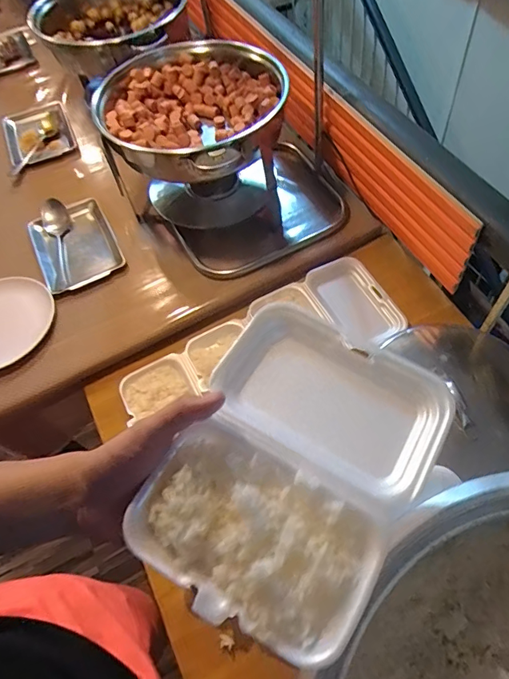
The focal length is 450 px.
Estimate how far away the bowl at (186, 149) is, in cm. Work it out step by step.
Edge pixels: (90, 109), (283, 109)
Real size: about 31.6 cm
Size in the image = 283 - 90 = 193 px
Depth = focal length * real size / size in the image = 450 * 31.6 / 193 = 73.7 cm
